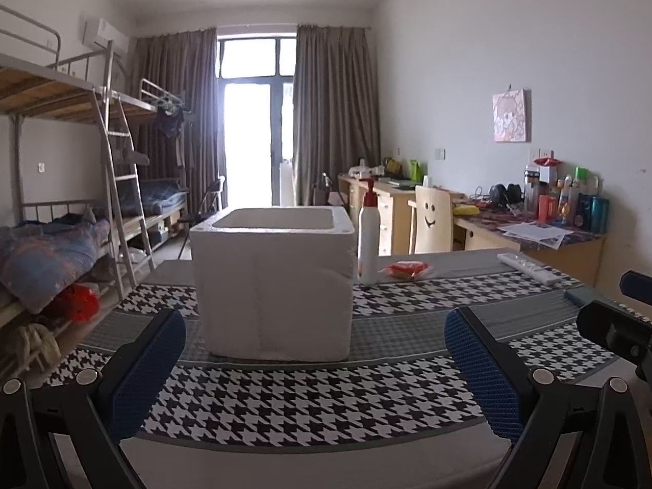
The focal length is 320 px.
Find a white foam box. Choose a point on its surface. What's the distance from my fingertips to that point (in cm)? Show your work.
Where the fingertips would meet: at (313, 300), depth ≈ 13.1 cm
White foam box: at (273, 273), depth ≈ 32.7 cm
Forward = object depth - fingertip depth = 32.7 - 13.1 = 19.6 cm
Right of the fingertips ≈ -4.3 cm
Down from the fingertips ≈ 2.3 cm
Straight-line distance = sqrt(forward^2 + right^2 + down^2) = sqrt(19.6^2 + (-4.3)^2 + 2.3^2) = 20.2 cm
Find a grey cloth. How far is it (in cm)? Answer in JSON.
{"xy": [335, 80], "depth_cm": 383.4}
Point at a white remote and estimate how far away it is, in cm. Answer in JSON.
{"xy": [525, 266], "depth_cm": 58.2}
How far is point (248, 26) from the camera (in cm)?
360.0
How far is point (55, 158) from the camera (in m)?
2.214
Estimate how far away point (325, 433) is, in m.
0.239
